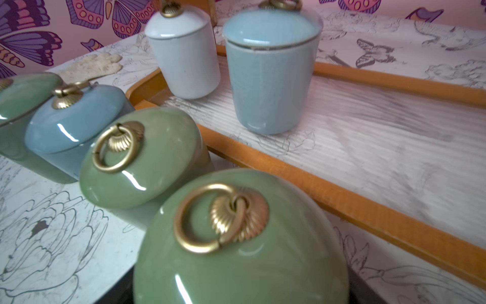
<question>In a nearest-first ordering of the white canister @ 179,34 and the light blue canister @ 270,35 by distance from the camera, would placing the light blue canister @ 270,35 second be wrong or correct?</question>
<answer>wrong</answer>
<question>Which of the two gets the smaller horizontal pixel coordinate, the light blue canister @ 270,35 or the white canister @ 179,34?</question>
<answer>the white canister</answer>
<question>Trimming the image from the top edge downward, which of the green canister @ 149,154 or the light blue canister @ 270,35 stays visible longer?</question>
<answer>the green canister</answer>
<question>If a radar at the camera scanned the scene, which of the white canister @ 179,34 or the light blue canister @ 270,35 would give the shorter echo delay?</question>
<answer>the light blue canister</answer>
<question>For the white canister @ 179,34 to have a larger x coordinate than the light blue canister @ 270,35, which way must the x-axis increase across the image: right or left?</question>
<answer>left</answer>
